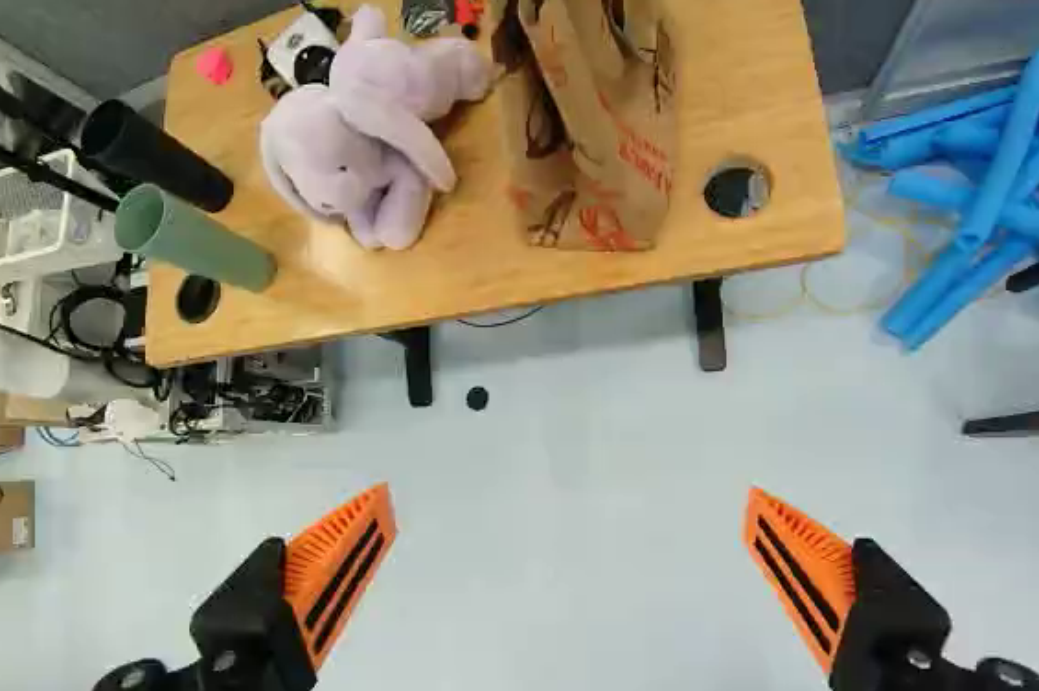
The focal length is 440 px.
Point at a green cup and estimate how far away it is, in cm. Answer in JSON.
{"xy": [159, 228], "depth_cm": 51.5}
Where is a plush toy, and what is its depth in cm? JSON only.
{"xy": [350, 147], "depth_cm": 48.0}
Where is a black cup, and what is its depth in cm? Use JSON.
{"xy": [118, 136], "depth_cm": 55.1}
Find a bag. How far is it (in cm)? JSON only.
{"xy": [576, 92], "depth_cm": 30.7}
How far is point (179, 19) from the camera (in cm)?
76.0
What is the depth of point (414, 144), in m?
0.505
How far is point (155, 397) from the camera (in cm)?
104.1
